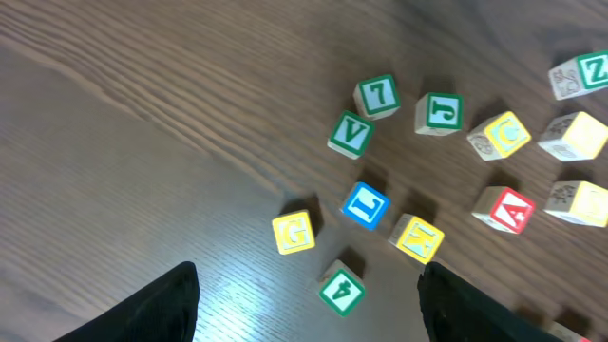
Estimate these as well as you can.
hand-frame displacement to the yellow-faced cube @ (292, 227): Left: 11 mm, down: 82 mm, forward: 138 mm.
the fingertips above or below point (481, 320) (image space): Above.
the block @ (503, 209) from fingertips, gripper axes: Right: 163 mm, down: 67 mm, forward: 142 mm.
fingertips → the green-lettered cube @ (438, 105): 217 mm.
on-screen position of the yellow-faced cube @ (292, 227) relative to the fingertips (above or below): Above.
